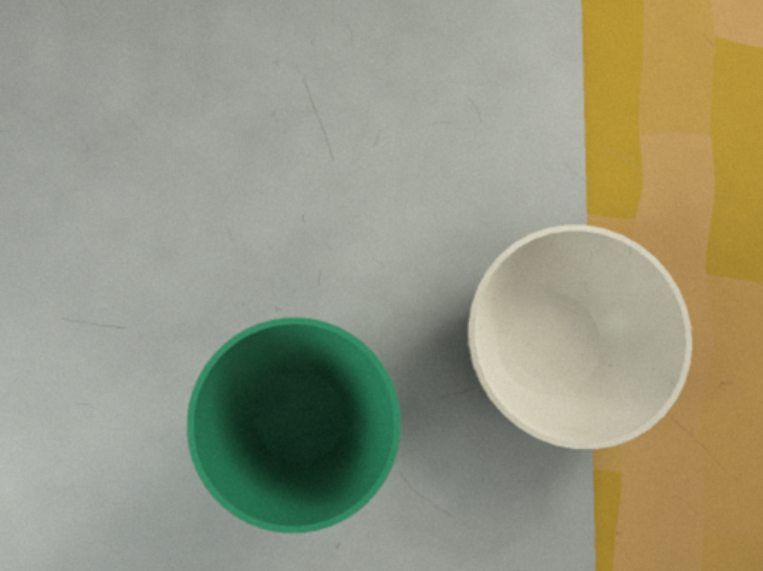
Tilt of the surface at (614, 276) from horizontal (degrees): 60°
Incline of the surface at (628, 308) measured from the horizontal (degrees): 55°
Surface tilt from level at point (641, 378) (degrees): 60°
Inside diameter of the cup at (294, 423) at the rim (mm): 77 millimetres
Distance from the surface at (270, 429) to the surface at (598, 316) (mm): 194 millimetres
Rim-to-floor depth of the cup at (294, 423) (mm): 91 millimetres
